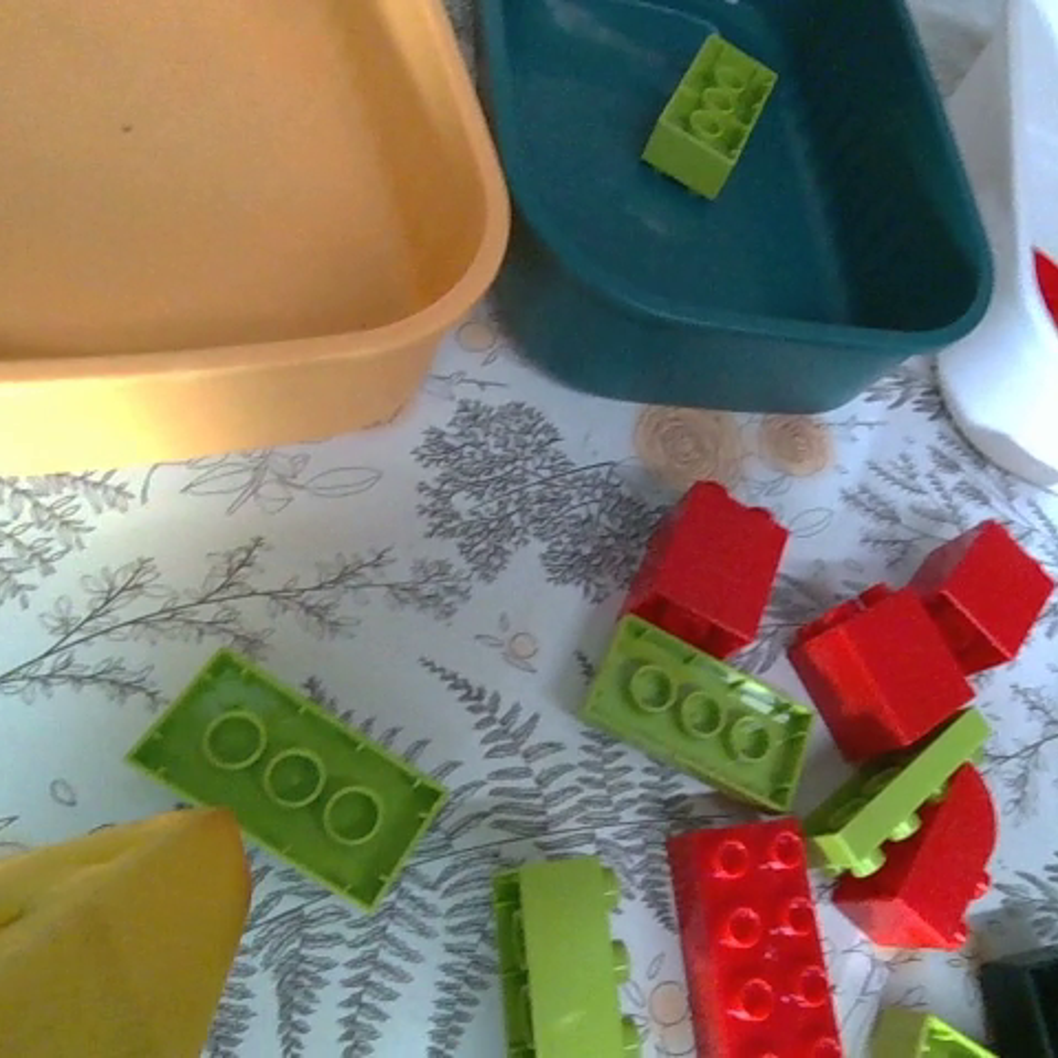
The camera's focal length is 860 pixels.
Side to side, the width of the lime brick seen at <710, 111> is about 3.2 cm.
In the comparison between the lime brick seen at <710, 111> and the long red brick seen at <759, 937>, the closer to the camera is the long red brick.
